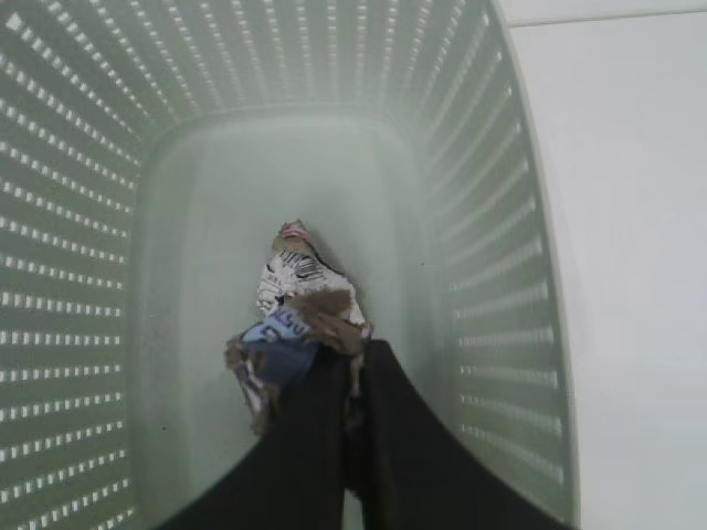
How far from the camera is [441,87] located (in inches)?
7.69

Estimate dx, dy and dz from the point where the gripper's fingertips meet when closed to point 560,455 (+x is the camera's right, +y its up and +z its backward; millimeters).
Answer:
(52, -27, -15)

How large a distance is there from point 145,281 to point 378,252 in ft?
0.321

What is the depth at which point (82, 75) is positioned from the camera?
19.0 cm

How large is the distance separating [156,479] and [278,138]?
0.485ft

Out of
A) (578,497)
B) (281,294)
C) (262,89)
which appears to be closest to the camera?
(578,497)

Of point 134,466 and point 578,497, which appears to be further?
point 134,466

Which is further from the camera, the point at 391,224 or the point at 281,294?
the point at 391,224

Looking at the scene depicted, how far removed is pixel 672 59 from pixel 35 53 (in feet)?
0.845

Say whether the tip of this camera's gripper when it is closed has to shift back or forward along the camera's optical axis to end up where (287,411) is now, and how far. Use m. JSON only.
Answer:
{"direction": "back", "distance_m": 0.033}

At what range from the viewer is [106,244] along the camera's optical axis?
8.24 inches

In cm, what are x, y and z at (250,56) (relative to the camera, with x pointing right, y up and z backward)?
(-4.0, 7.2, -20.9)

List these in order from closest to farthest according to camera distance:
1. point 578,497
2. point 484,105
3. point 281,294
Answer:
point 578,497
point 484,105
point 281,294

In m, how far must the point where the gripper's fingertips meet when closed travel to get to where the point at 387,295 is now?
0.107

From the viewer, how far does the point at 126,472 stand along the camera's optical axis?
20.0 cm

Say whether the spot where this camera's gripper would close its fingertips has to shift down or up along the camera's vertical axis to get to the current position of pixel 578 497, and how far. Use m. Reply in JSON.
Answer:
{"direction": "down", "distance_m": 0.035}

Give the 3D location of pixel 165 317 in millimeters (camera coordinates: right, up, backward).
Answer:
(-79, -30, -225)

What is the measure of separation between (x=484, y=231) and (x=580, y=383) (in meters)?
0.086

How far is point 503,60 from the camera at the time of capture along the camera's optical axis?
0.504 feet

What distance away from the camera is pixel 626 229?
234mm

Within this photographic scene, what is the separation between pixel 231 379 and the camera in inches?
8.70

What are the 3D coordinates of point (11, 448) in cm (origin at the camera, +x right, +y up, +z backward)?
(-9.7, -5.8, -15.3)

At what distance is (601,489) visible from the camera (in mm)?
213

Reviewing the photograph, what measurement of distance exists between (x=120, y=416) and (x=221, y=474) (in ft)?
0.147

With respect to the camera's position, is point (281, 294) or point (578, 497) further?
point (281, 294)

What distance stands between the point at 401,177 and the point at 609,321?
10.5 cm

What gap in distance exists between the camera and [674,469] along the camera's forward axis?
0.214 m
